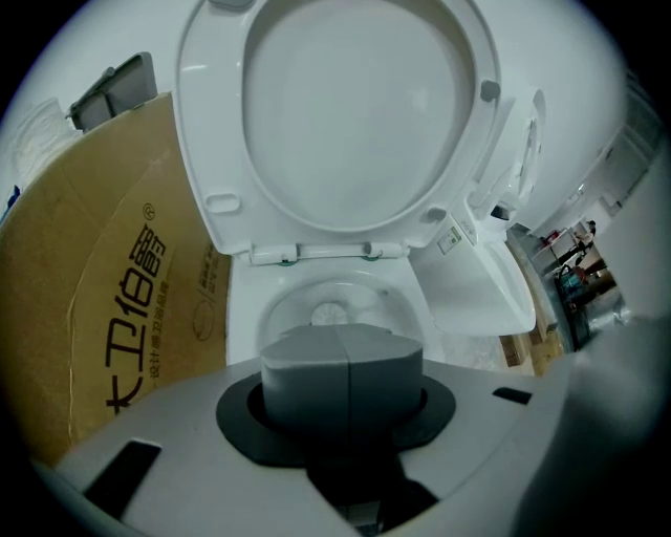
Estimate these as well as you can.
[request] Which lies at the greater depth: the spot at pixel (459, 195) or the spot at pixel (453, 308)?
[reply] The spot at pixel (453, 308)
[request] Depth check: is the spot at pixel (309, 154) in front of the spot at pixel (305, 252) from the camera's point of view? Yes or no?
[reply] Yes
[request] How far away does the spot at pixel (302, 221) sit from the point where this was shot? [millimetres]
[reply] About 189 millimeters
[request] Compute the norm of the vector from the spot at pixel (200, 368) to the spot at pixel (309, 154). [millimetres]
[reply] About 521 millimeters
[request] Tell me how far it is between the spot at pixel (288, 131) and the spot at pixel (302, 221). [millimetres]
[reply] About 101 millimeters
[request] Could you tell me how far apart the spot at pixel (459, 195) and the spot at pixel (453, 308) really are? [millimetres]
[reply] About 558 millimeters
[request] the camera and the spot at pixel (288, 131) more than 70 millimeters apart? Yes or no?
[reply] Yes
